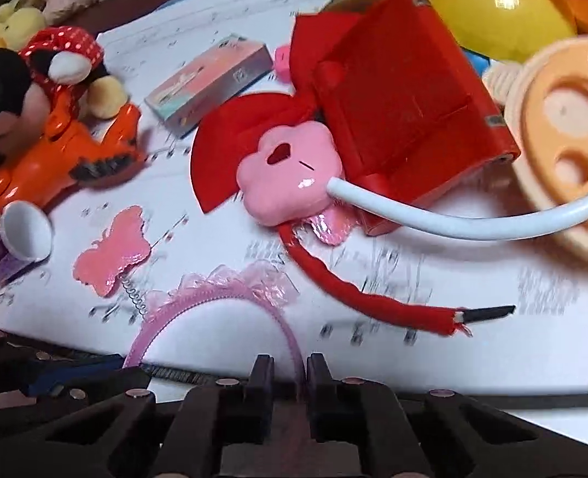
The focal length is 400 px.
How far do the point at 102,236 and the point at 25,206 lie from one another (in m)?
0.077

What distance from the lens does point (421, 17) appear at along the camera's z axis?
15.7cm

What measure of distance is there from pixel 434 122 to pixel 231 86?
0.173m

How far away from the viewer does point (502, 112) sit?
0.158 metres

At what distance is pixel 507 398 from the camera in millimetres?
138

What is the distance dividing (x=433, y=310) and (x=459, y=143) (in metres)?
0.070

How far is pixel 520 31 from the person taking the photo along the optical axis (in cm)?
16.2

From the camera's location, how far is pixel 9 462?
4.9cm

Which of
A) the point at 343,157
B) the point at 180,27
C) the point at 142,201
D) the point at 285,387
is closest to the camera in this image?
the point at 285,387

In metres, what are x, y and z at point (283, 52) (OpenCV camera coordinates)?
(-0.007, -0.135, 0.275)

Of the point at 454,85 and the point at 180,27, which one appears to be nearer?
the point at 454,85

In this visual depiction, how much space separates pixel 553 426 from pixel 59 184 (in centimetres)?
34.2

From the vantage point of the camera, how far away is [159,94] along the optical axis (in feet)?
0.948

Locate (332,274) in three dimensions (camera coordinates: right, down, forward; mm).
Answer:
(18, 16, 187)

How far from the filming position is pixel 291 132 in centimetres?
19.9

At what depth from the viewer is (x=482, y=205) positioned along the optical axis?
18.1 cm

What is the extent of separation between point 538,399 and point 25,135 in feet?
1.233

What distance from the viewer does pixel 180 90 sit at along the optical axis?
0.280 m

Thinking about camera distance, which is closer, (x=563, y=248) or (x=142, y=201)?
(x=563, y=248)

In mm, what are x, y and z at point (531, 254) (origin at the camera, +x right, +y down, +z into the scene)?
(107, 6, 162)

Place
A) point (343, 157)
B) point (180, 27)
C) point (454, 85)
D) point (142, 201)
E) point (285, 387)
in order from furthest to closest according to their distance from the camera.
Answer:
point (180, 27) > point (142, 201) > point (343, 157) > point (285, 387) > point (454, 85)

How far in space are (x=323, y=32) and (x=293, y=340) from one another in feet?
0.629

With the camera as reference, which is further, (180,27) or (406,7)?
(180,27)
